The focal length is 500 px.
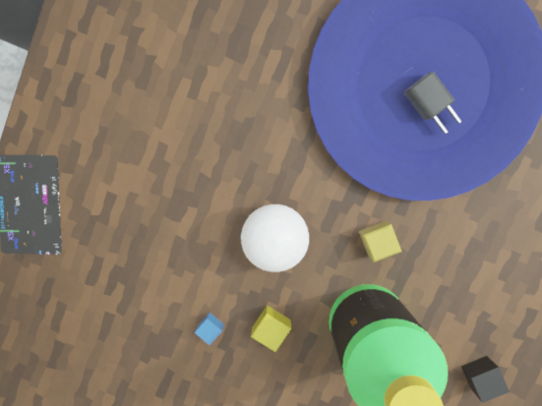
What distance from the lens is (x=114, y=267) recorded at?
426 mm

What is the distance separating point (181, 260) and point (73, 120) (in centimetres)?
14.9

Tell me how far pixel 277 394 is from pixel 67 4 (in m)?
0.376

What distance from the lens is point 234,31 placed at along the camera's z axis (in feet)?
1.334

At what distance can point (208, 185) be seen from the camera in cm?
41.8

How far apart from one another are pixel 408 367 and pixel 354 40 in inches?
9.73

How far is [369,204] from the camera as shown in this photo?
0.418m

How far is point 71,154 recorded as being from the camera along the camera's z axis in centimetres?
41.7

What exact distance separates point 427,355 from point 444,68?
0.743 feet

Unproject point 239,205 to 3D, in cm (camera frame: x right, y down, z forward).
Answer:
(-2.7, 0.3, 42.0)

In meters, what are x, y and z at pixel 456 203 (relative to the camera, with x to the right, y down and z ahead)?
(0.154, 0.000, 0.418)

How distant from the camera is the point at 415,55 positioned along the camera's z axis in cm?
40.3

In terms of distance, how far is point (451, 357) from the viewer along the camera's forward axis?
430 mm

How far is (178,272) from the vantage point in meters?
0.426
